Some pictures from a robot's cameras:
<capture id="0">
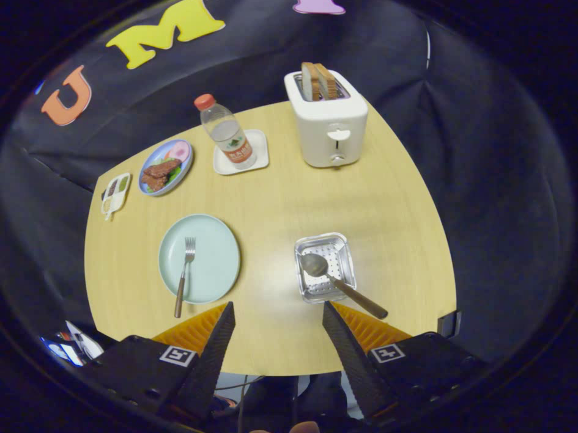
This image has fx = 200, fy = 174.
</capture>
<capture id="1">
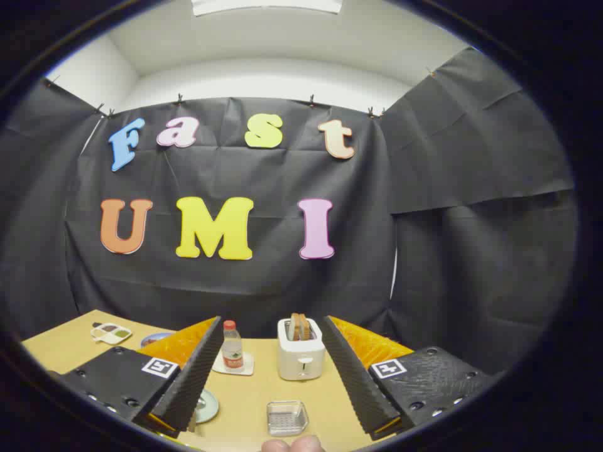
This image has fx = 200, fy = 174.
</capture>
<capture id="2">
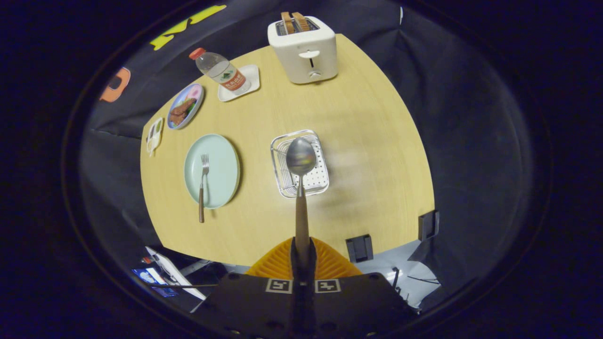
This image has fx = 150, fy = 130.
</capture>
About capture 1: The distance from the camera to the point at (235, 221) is 813 millimeters.
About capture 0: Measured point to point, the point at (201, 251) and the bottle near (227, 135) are 267 millimeters apart.
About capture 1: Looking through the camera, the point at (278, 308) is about 802 millimeters away.
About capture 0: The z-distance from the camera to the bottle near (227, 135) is 310 millimeters.
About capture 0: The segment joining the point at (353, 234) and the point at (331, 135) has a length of 199 millimeters.
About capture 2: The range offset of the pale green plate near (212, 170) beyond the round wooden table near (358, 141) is 48 millimeters.
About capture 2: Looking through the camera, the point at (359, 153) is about 287 millimeters away.
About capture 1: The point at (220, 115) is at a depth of 844 millimeters.
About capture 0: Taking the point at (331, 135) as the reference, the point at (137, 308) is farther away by 64 millimeters.
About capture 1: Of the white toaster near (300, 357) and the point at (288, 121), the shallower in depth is the white toaster near (300, 357).
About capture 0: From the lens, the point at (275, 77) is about 482 millimeters away.
